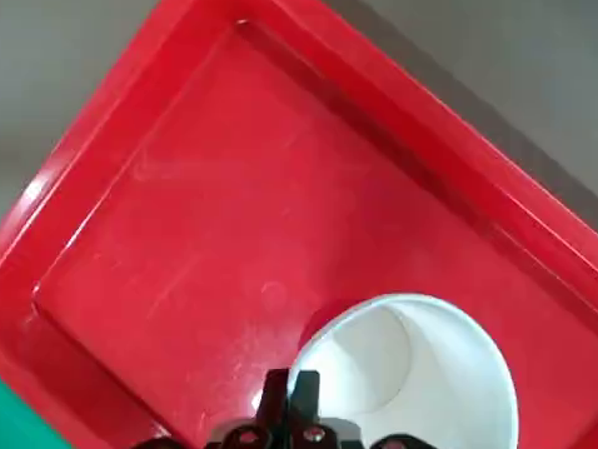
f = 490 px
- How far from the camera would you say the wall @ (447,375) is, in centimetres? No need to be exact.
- Approx. 18 cm.
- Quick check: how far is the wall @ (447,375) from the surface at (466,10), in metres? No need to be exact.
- Approx. 0.18 m.
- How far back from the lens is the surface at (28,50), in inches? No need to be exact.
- Approx. 11 in.
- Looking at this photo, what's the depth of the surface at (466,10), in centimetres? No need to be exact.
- Approx. 24 cm.
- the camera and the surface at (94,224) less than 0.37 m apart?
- Yes.
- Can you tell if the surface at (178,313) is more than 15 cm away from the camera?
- Yes.
